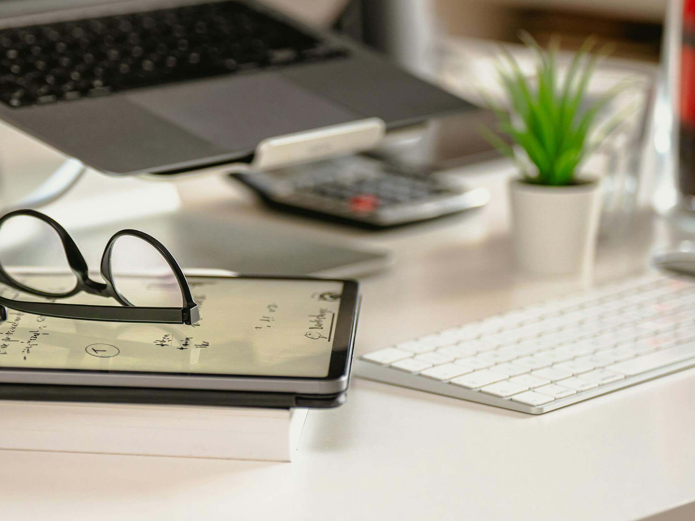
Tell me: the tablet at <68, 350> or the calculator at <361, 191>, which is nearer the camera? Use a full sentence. For the tablet at <68, 350> versus the calculator at <361, 191>, closer to the camera is the tablet.
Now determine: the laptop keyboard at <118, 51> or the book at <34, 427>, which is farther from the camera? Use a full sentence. Out of the laptop keyboard at <118, 51> and the book at <34, 427>, the one further from the camera is the laptop keyboard.
